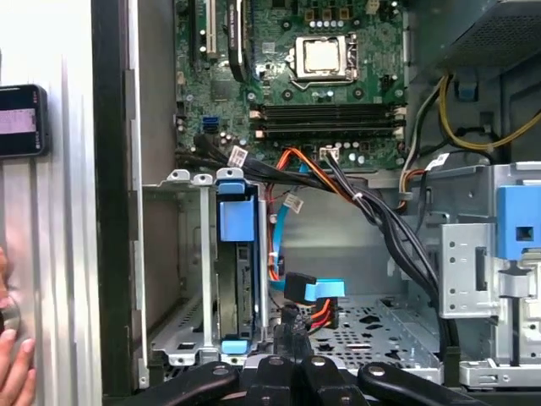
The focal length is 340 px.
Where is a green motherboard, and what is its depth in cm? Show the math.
Pixel: (276, 75)
Endpoints: (177, 85), (404, 85)
Size in the image = 404 − 177 = 227 px
True size ≈ 24.3 cm
Depth = focal length × true size ÷ size in the image = 340 × 24.3 ÷ 227 = 36.4 cm
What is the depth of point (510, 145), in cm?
34.0
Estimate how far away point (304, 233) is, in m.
0.377
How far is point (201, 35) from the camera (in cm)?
35.2
